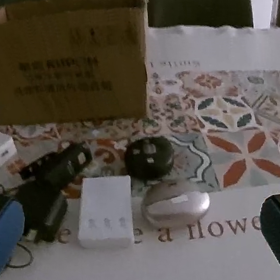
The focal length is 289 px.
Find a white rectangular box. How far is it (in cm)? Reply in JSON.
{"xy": [104, 217], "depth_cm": 24.4}
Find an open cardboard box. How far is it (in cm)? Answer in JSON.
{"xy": [62, 65], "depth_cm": 34.5}
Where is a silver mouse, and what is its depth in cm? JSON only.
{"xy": [174, 207], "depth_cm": 23.8}
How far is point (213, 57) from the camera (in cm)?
58.4
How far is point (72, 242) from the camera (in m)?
0.237
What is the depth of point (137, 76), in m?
0.357
